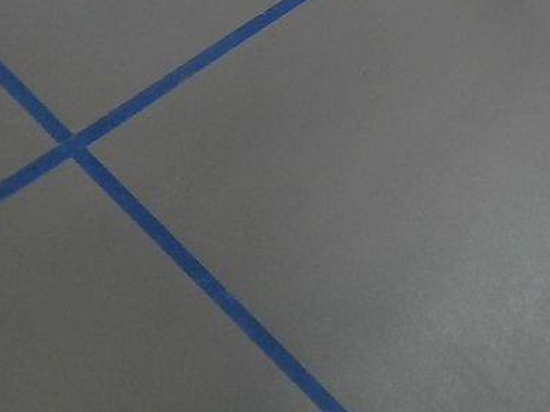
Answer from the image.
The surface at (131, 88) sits 41.3 cm from the camera.
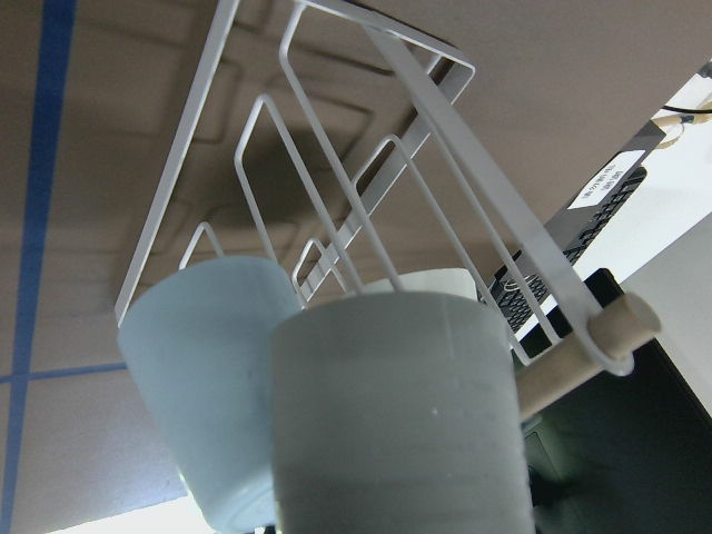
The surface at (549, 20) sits 27.7 cm from the camera.
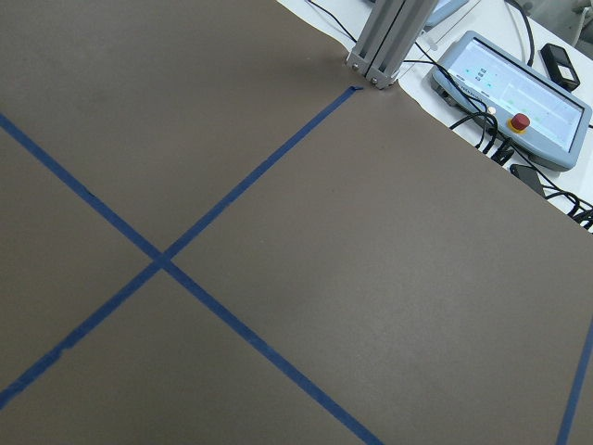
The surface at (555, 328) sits 46.8 cm from the camera.
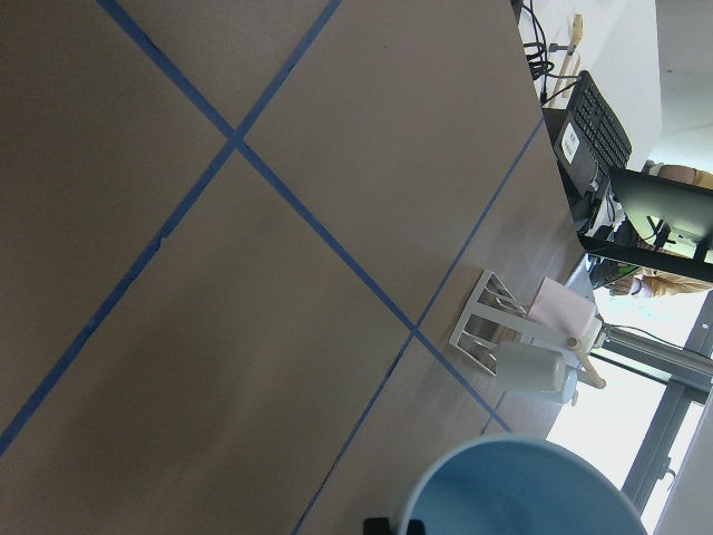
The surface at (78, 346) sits 39.1 cm from the camera.
